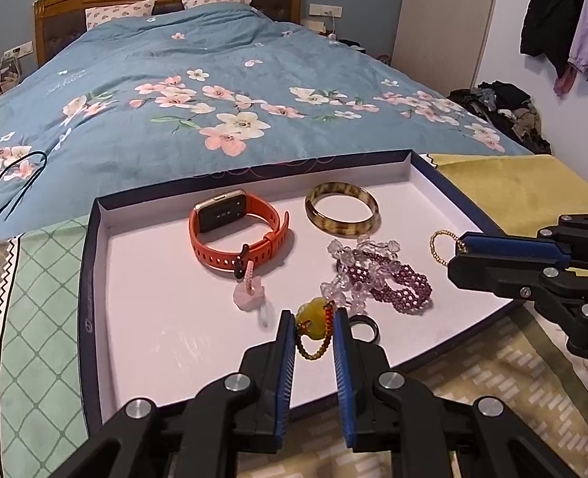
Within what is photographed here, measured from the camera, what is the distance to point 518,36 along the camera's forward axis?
1.226m

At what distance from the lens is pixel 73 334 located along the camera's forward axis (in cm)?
16.8

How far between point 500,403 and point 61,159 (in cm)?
57.4

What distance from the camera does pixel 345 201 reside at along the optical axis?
0.287 meters

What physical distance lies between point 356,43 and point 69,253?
2.573 meters

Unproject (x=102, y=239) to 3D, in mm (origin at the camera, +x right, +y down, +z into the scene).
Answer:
(-146, 0, 217)

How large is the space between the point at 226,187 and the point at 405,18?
261.0 centimetres

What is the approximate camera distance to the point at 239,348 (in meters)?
0.178

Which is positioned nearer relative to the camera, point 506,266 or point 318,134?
point 506,266

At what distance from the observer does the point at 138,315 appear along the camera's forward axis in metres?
0.185

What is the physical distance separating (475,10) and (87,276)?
7.497 feet

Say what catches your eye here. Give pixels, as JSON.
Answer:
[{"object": "gold-and-red chain", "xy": [311, 321]}]

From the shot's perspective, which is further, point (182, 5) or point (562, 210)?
point (182, 5)

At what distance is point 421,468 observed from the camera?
0.049m

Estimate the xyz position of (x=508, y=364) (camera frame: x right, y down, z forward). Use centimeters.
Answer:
(14.3, 8.6, 17.2)

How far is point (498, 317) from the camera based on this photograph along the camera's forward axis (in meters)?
0.187

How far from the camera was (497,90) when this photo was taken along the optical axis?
1.353 m
